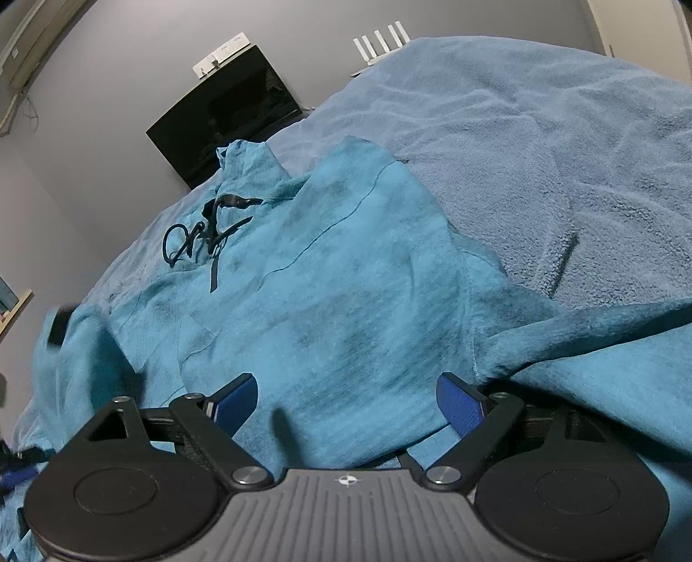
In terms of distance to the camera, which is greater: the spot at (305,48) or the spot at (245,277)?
The spot at (305,48)
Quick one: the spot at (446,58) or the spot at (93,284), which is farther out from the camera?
The spot at (93,284)
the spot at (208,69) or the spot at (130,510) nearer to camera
The spot at (130,510)
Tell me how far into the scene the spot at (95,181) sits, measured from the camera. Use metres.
1.69m
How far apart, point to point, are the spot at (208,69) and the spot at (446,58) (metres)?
1.55m
